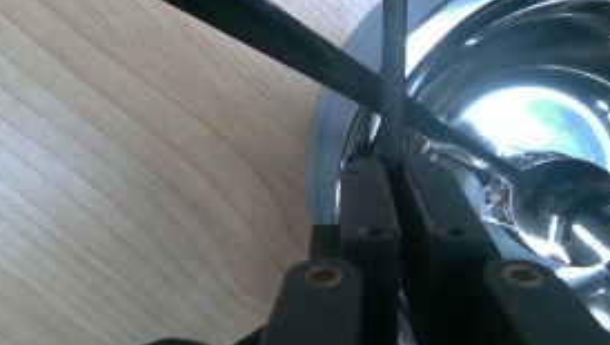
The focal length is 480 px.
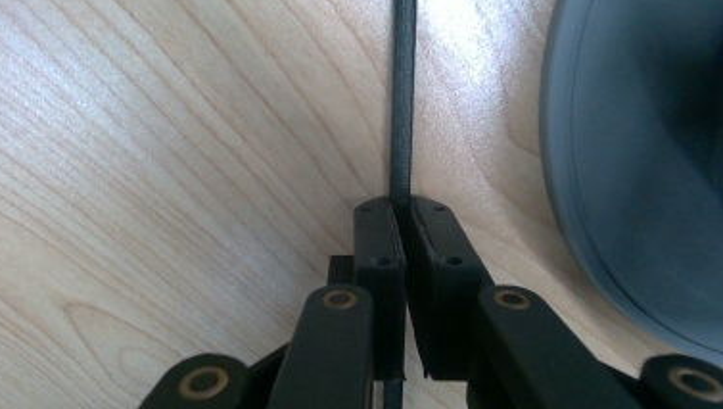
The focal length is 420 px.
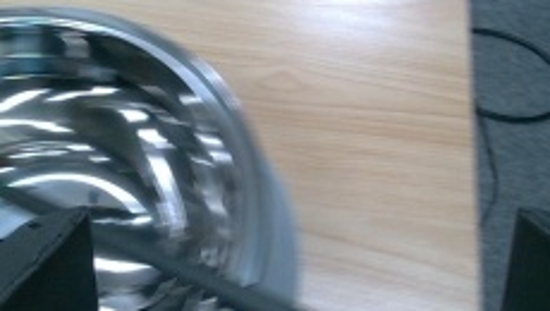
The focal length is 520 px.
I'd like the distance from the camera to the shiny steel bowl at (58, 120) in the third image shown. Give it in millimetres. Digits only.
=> 173
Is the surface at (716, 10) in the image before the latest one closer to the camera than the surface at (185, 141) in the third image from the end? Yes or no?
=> yes
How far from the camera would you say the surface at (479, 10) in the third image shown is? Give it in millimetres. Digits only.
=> 1174
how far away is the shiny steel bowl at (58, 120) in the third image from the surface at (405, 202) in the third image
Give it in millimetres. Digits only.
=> 125
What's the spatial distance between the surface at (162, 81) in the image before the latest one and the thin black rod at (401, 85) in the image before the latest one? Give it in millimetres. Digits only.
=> 56
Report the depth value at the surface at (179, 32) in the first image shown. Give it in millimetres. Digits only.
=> 163
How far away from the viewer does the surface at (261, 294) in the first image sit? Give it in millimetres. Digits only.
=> 176
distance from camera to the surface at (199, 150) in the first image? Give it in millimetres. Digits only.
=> 169
